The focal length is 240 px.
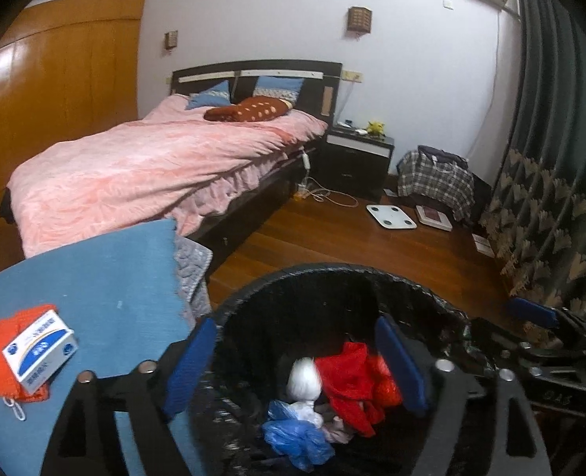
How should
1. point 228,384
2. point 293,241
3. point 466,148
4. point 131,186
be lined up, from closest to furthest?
point 228,384 → point 131,186 → point 293,241 → point 466,148

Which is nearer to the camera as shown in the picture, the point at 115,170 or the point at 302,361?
the point at 302,361

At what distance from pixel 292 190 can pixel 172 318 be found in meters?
1.430

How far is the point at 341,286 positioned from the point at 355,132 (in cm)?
158.6

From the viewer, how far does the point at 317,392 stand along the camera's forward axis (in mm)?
282

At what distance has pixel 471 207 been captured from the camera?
4.943ft

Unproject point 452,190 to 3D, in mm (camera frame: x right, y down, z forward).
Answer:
(1205, -381, 1520)

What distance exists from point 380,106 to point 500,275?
153.3 cm

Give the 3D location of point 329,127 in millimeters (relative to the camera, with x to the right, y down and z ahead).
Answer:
(284, -883, 1763)

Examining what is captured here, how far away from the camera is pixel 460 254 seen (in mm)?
1276

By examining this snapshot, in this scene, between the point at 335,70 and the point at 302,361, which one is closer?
the point at 302,361

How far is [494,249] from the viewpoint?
1312 millimetres

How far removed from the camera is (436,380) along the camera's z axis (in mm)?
60

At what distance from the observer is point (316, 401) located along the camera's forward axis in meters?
0.299

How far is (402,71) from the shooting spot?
1.421m

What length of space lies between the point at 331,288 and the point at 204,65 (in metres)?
2.660

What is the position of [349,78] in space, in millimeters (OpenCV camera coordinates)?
(451, -1307, 1622)

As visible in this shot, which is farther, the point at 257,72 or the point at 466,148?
the point at 257,72

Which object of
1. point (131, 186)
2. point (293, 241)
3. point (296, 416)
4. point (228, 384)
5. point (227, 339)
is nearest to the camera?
point (228, 384)

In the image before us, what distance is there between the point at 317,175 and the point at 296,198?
0.308 meters

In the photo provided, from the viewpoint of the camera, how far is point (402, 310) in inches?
12.63

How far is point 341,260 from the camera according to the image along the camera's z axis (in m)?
1.150

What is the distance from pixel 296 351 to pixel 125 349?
22.4 centimetres
